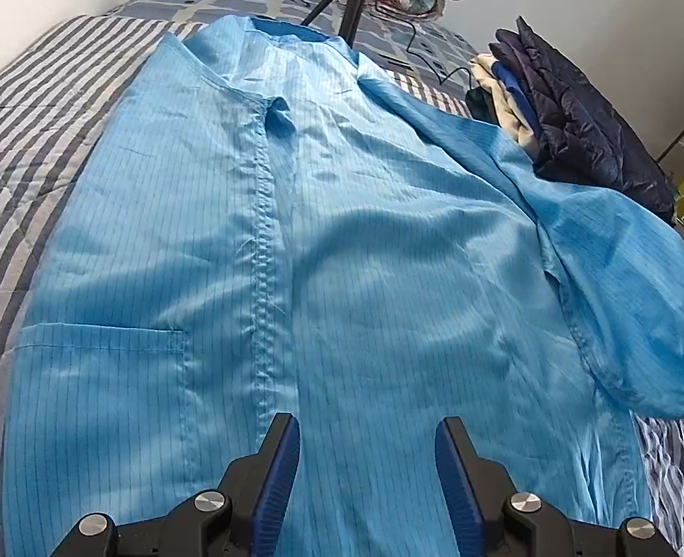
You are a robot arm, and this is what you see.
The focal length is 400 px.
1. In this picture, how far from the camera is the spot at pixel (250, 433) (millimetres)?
~185 mm
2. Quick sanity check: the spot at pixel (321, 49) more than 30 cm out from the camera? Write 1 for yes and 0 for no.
1
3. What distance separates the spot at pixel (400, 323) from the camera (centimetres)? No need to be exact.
~26 cm
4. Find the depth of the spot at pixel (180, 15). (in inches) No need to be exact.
~23 in
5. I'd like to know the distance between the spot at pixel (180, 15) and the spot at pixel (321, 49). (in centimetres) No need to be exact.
~31 cm
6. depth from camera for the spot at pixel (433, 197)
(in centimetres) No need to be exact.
~38 cm
